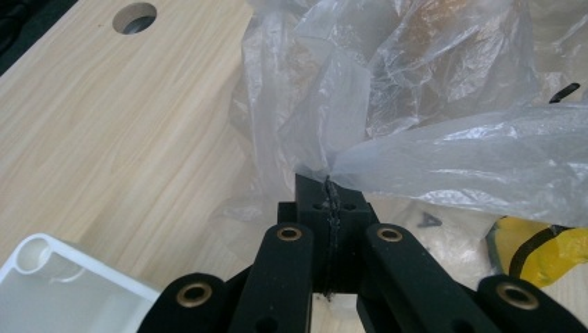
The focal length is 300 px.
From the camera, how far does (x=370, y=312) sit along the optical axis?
0.229ft

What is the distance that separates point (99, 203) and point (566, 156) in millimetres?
285

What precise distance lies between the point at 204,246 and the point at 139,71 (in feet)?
0.627

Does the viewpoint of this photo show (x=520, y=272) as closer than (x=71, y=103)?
Yes

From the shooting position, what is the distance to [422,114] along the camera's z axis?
5.72 inches

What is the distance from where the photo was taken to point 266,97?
140 mm

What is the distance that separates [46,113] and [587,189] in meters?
0.382

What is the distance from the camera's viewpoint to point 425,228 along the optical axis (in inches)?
8.33

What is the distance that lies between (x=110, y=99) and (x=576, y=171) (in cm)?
33.1

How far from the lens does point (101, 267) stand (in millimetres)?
139

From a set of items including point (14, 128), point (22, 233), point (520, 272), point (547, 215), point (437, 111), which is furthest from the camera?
point (14, 128)

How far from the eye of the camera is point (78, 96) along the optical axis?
0.947 feet

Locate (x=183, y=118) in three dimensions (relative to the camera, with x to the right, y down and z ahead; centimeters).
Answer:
(-9.8, -4.3, 26.8)

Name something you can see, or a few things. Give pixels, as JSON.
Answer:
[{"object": "film", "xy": [431, 104]}]

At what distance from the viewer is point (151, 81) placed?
0.948 feet

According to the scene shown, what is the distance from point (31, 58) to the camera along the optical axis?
12.38 inches

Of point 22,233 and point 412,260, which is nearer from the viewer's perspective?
point 412,260

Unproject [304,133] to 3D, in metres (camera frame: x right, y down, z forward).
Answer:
(0.004, -0.013, 0.117)
